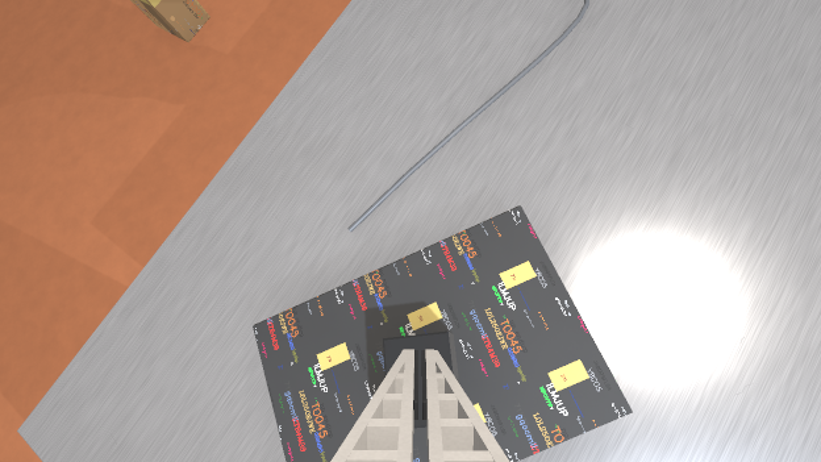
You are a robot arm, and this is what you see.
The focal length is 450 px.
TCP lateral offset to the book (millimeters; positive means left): -43
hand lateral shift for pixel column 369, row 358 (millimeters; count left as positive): +30
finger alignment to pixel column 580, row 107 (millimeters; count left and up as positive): (-118, +86)
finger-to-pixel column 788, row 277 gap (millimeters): 257
